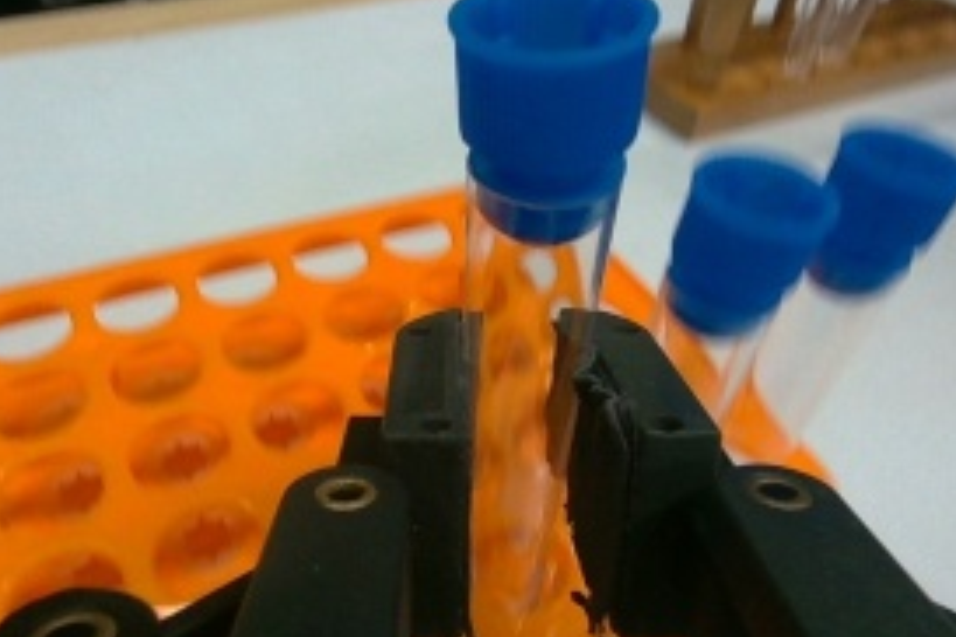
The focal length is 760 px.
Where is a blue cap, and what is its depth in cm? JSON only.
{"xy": [758, 222], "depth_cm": 8.3}
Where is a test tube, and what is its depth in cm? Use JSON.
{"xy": [901, 176], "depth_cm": 9.3}
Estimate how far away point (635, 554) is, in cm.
7.7
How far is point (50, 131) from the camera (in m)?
0.310
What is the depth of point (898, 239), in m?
0.097
